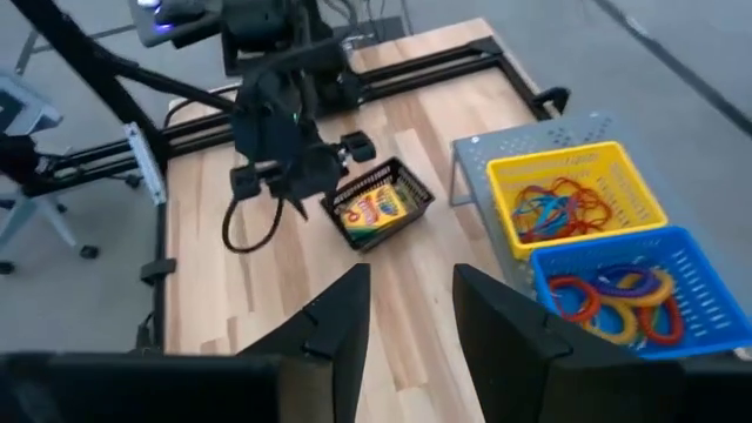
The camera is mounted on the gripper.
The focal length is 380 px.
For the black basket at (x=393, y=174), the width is 155 mm.
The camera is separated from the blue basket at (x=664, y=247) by 374 mm.
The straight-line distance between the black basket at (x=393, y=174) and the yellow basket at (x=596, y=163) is 314 mm.
